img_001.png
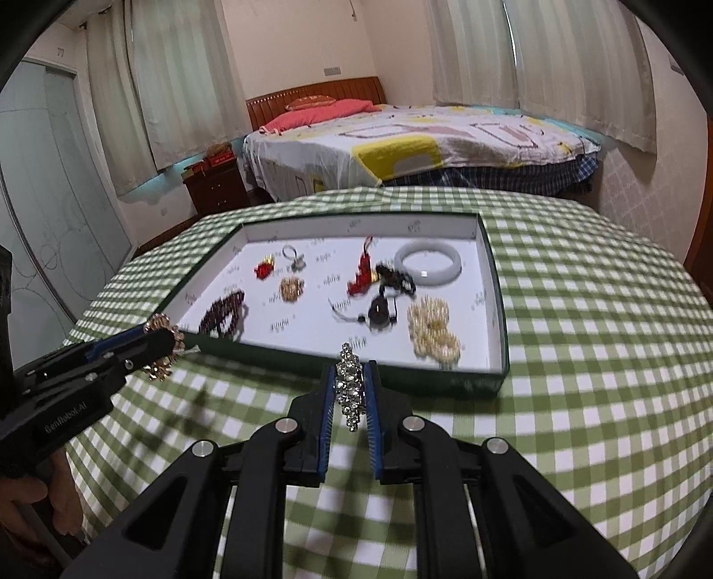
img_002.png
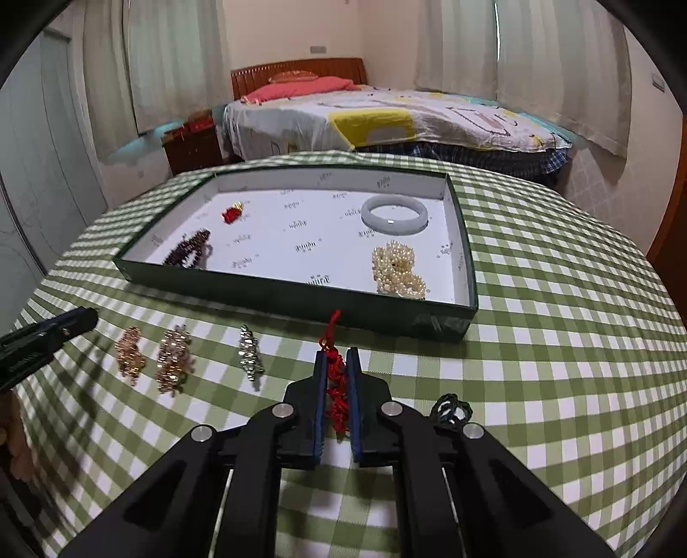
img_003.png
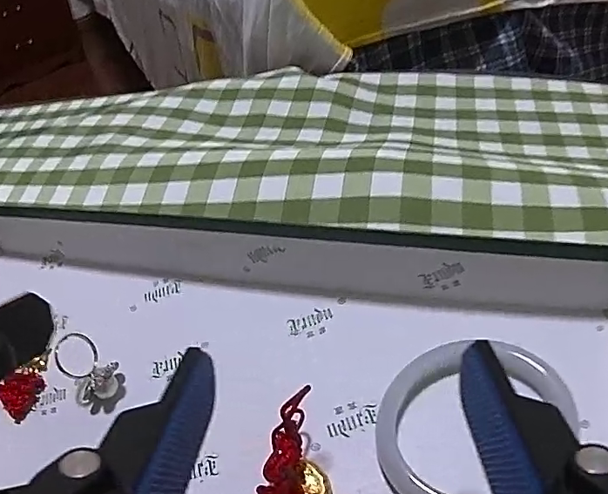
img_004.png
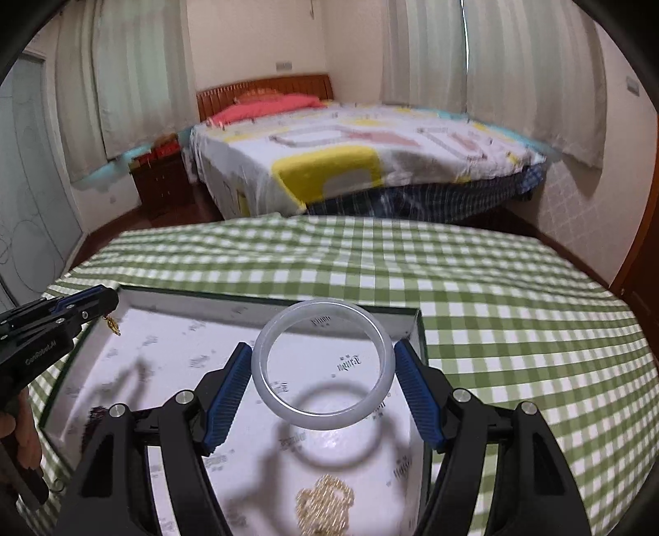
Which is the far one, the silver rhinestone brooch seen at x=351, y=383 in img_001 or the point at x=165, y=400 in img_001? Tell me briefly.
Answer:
The point at x=165, y=400 in img_001.
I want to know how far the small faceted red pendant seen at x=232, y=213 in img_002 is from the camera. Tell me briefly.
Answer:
Roughly 285 mm from the viewpoint.
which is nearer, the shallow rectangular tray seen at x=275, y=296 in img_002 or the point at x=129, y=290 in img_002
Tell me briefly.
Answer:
the shallow rectangular tray seen at x=275, y=296 in img_002
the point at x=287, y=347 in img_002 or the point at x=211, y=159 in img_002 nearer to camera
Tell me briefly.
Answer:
Pretty sure it's the point at x=287, y=347 in img_002.
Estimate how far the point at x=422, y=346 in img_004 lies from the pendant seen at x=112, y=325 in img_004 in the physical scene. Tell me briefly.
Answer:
Straight line: 247 mm.
